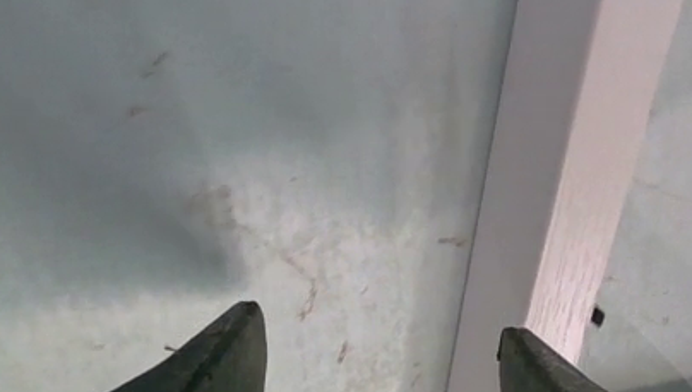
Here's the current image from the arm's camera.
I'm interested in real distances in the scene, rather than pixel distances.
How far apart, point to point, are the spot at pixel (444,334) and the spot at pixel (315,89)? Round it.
approx. 8 cm
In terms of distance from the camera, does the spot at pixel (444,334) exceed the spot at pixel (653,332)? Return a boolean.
false
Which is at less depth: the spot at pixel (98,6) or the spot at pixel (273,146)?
the spot at pixel (98,6)
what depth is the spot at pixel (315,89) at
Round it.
approx. 14 cm
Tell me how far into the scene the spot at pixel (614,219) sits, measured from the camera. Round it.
approx. 15 cm
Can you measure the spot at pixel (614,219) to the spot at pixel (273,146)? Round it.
approx. 7 cm
